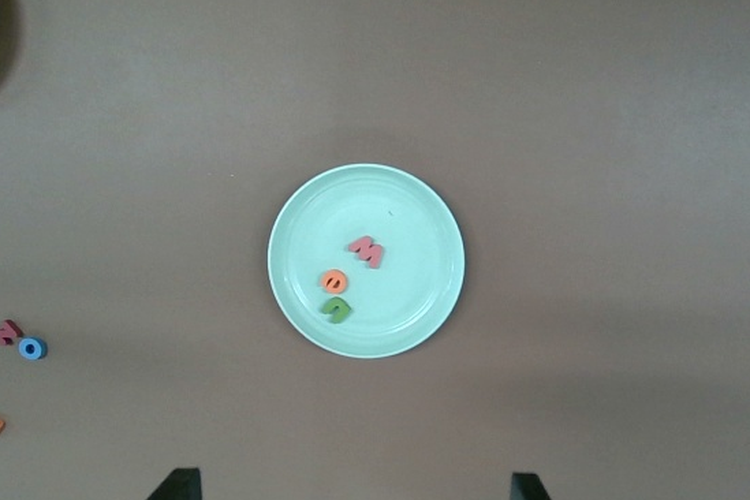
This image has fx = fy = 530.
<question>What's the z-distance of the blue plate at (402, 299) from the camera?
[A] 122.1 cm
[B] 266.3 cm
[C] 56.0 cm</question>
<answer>[C] 56.0 cm</answer>
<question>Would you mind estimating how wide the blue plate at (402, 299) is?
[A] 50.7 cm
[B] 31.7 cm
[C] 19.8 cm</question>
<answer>[C] 19.8 cm</answer>
